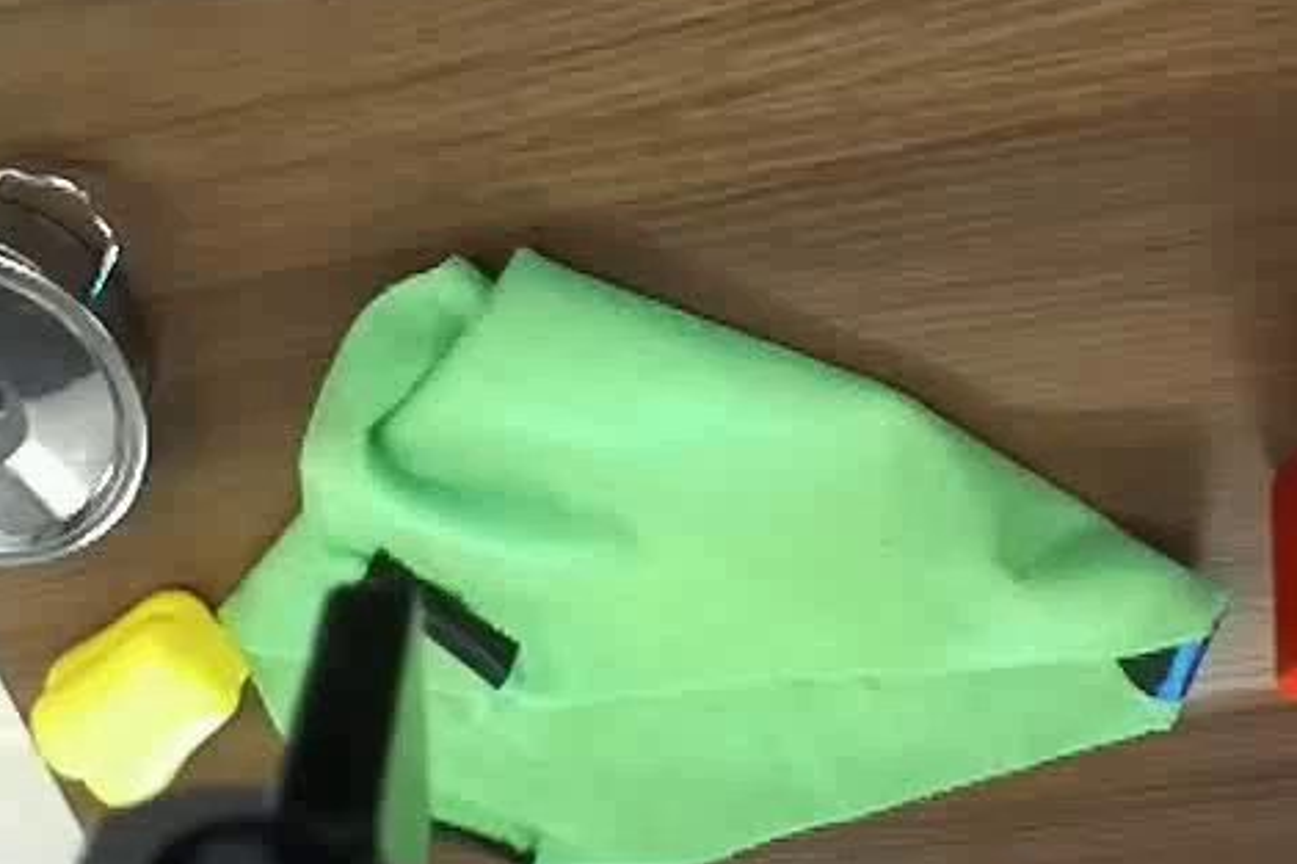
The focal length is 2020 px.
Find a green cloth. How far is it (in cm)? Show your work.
Pixel: (826, 614)
Edges: (304, 450), (1028, 764)
Span in pixels = √((1028 − 304)² + (764 − 450)²) = 789 px
Real span ≈ 21.0 cm
Distance = focal length × real span ÷ span in pixels = 2020 × 21.0 ÷ 789 = 53.8 cm
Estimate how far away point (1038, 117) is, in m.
0.47
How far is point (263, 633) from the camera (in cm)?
57.5
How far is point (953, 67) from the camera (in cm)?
46.5
